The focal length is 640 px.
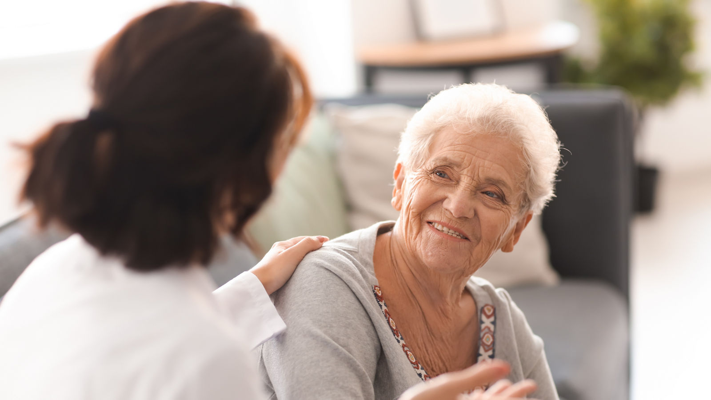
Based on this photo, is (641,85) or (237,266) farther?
(641,85)

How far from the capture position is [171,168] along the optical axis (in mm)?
698

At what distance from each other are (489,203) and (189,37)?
2.31ft

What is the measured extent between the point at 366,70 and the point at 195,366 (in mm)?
3124

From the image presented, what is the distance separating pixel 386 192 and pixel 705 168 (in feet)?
13.5

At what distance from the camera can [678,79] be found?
14.0ft

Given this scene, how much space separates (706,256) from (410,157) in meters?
3.26

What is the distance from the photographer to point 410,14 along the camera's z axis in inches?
169

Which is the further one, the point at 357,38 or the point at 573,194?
the point at 357,38

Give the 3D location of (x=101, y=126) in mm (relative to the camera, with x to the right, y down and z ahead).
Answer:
(-276, -80, 700)

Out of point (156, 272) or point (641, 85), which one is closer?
point (156, 272)

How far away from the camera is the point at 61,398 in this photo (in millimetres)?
702

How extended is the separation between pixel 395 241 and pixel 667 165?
15.1 feet

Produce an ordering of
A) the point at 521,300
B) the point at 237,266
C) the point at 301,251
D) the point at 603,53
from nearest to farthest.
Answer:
1. the point at 301,251
2. the point at 237,266
3. the point at 521,300
4. the point at 603,53

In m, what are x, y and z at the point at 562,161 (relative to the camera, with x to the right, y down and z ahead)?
(0.74, -0.14, 2.28)

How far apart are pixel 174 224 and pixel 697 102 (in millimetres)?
5302

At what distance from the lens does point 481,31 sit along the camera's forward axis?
4250mm

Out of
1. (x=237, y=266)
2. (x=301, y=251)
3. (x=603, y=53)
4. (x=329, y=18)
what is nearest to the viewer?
(x=301, y=251)

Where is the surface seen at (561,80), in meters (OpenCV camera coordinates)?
(1.23, -0.72, 3.85)

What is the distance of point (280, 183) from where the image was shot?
6.68 ft

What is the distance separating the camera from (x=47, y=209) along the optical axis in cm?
72

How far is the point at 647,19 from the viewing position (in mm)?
4250

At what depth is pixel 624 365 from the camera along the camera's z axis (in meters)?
2.24
